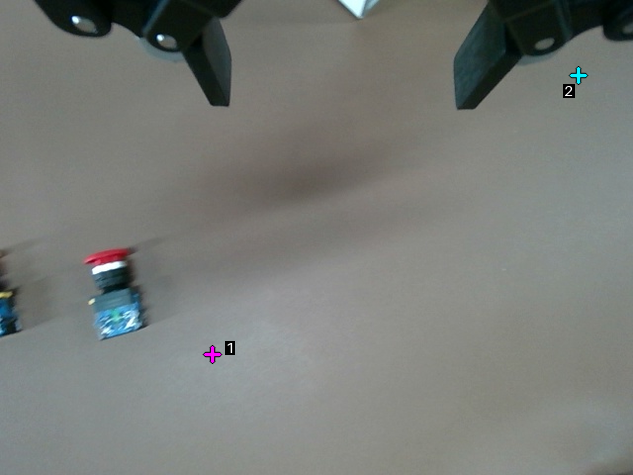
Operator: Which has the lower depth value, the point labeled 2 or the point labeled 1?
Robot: The point labeled 1, by the look of it.
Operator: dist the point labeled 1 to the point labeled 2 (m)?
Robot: That's roughly 0.543 m.
